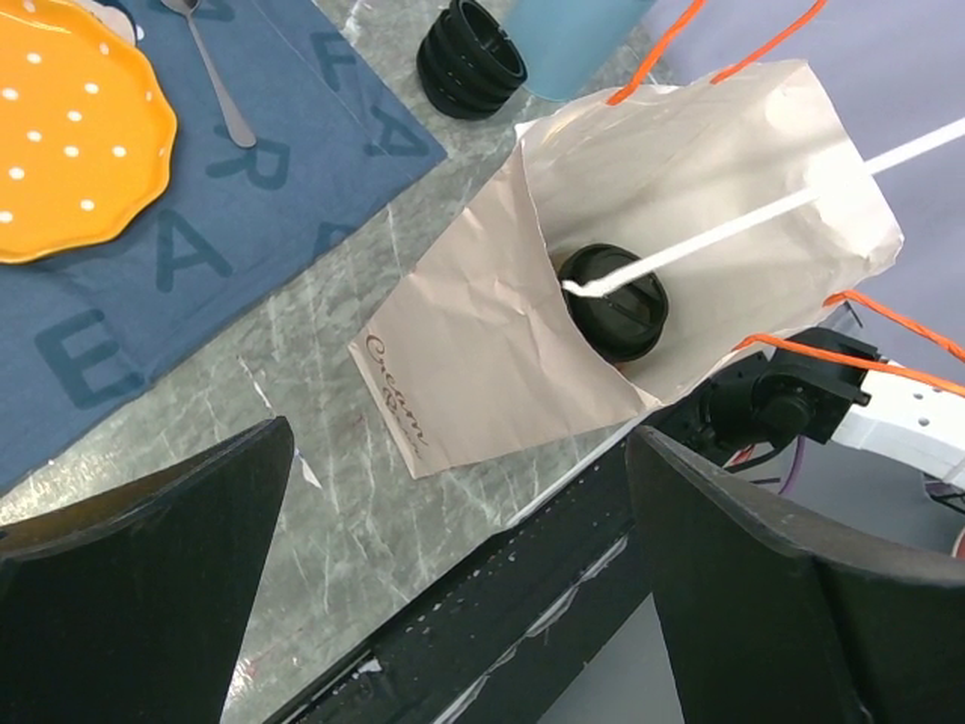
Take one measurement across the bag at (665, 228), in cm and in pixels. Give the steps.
True size ≈ 33.4 cm
Endpoints: (371, 391), (843, 130)
Size in pixels = √((843 - 371)² + (391 - 130)²) = 539 px
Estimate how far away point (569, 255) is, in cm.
45.6
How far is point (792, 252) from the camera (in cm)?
35.6
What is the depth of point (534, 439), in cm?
28.1
